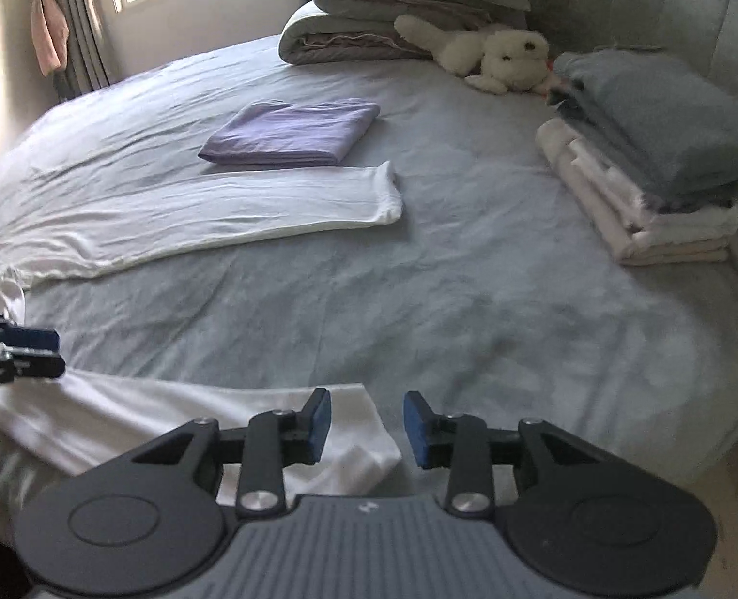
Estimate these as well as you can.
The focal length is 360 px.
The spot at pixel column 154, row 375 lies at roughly 204 mm from the camera.
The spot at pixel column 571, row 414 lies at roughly 174 mm from the camera.
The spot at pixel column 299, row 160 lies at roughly 361 mm from the camera.
